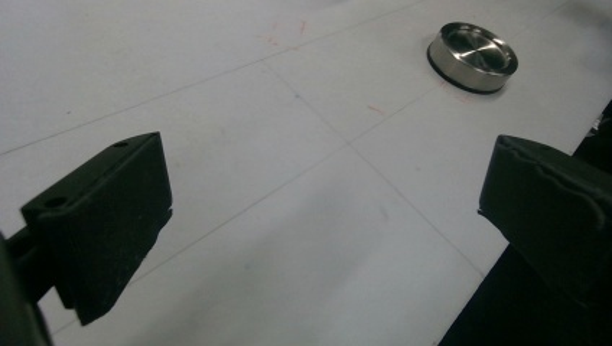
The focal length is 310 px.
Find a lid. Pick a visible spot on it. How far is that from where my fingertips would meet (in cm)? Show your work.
Where the fingertips would meet: at (319, 159), depth ≈ 10.8 cm
Lid: at (471, 55), depth ≈ 26.1 cm
Ahead = object depth - fingertip depth = 26.1 - 10.8 = 15.3 cm
Right of the fingertips ≈ 13.4 cm
Down from the fingertips ≈ -9.4 cm
Straight-line distance = sqrt(ahead^2 + right^2 + down^2) = sqrt(15.3^2 + 13.4^2 + (-9.4)^2) = 22.4 cm
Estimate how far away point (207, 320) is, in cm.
13.2
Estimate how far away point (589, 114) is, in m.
0.281
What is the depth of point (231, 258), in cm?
14.8
